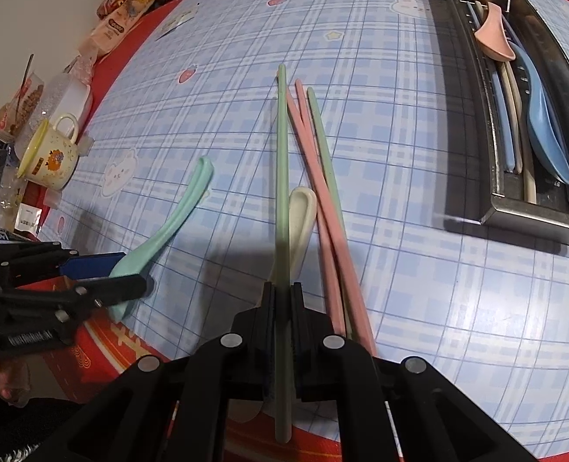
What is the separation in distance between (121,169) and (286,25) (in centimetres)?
24.3

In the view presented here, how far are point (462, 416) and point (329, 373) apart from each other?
42 millimetres

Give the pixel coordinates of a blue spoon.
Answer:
(546, 135)

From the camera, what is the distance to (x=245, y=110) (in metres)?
0.205

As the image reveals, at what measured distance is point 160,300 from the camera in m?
0.181

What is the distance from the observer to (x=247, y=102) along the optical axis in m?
0.208

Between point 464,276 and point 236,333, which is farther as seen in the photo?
point 464,276

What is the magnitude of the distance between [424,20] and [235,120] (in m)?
0.212

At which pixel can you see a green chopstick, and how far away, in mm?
(281, 149), 167 mm

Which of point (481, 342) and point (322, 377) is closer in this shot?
point (322, 377)

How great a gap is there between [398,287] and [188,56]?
13.81 inches

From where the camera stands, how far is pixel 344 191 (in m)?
0.155

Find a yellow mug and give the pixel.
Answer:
[51,157]

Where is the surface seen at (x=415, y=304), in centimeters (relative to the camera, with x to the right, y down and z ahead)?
(6.7, 3.9, 12.3)

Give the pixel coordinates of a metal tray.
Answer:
[543, 226]

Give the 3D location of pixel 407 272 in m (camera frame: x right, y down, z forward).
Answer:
(0.065, 0.022, 0.129)

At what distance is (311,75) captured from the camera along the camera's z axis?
0.193 metres

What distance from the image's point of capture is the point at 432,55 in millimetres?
158

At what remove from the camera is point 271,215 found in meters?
0.168

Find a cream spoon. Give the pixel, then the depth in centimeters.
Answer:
[301,214], 15.1 centimeters

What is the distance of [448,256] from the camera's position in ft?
0.404

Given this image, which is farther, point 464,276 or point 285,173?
point 285,173

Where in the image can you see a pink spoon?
(495, 40)
